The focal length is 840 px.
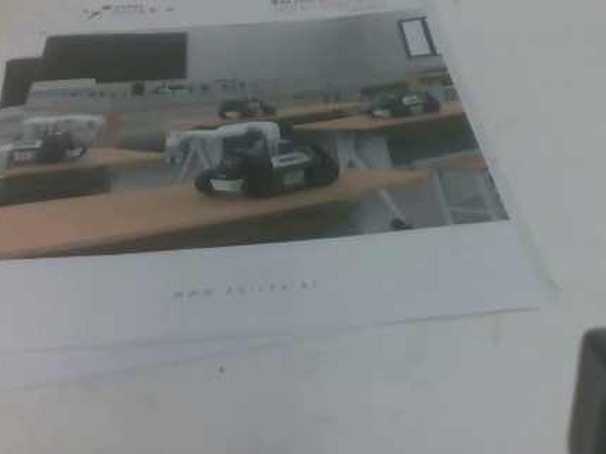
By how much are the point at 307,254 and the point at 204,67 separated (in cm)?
16.4

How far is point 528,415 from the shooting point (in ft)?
0.890

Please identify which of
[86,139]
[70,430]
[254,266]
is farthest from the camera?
[86,139]

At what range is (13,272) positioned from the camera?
0.340m

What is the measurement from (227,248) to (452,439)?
0.123m

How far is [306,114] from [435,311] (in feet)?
0.476

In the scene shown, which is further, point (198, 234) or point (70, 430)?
point (198, 234)

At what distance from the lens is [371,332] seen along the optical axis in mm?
302

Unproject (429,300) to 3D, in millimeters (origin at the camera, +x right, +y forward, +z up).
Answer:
(47, 313, -27)

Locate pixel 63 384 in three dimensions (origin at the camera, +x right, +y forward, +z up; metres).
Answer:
(-0.083, 0.294, -0.055)

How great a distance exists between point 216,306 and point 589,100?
21.3cm

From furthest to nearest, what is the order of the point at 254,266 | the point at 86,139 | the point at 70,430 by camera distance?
the point at 86,139 → the point at 254,266 → the point at 70,430

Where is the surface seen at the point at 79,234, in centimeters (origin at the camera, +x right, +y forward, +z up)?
(-9.4, 35.5, -0.3)

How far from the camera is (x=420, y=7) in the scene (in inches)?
19.55

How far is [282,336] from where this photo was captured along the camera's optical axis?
0.997ft

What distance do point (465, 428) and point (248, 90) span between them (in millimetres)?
229

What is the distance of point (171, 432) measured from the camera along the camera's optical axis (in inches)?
10.83

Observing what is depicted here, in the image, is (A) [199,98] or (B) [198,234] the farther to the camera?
(A) [199,98]

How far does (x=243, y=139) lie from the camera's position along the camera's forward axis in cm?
40.2

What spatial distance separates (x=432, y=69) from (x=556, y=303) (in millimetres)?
174

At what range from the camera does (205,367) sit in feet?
0.969

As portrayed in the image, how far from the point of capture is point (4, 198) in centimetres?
37.8

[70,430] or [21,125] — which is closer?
[70,430]
